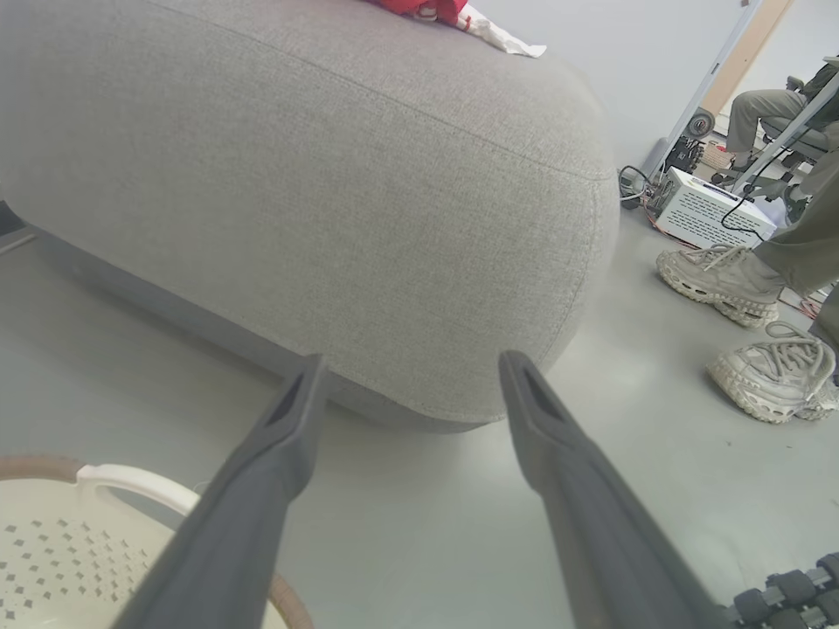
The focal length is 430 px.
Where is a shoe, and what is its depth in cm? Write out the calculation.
Position in the image: (773, 374)
Opposite edges: (740, 407), (831, 349)
Size in the image = sqrt((831 - 740)**2 + (407 - 349)**2) = 108 px
Physical size ~ 16.7 cm
Depth = focal length * physical size / size in the image = 430 * 16.7 / 108 = 66.5 cm
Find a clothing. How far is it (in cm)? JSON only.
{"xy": [835, 247], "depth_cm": 76.4}
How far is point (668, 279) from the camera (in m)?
1.036
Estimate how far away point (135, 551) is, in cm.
22.4
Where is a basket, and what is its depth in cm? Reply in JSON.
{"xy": [7, 547], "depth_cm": 22.5}
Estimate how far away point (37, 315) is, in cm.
45.3
